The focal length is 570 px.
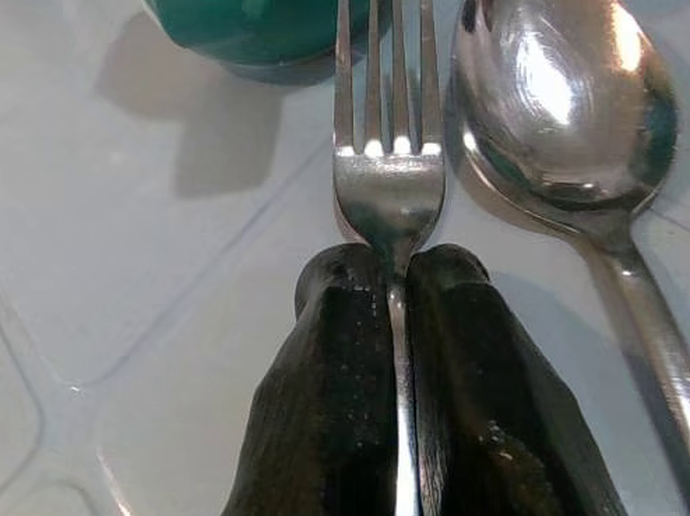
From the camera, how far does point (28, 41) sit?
0.192m

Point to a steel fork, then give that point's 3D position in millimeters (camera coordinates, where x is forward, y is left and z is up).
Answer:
(390, 190), at (118, -9, 14)

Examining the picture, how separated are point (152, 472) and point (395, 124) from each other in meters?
0.083

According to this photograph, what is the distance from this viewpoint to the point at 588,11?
107mm

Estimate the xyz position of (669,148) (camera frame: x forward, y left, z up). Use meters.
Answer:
(0.101, -0.057, 0.019)

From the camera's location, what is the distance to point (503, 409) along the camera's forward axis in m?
0.065

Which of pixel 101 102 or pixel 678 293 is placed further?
pixel 101 102

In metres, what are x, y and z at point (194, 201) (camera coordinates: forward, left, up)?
(0.127, 0.034, 0.013)

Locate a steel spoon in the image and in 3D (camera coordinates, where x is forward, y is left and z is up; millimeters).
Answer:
(564,78), at (104, -40, 33)

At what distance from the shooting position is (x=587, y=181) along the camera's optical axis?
10.0cm

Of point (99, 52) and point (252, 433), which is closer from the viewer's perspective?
point (252, 433)

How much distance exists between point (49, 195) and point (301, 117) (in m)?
0.067

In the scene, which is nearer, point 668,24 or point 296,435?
point 296,435

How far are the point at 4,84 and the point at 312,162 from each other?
0.123 m

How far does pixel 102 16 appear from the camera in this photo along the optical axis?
0.188 meters

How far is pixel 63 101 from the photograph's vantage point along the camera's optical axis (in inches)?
6.43

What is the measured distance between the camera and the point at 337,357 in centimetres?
7.0

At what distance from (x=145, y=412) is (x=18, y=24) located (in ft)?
0.570

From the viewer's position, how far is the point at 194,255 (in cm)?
11.8
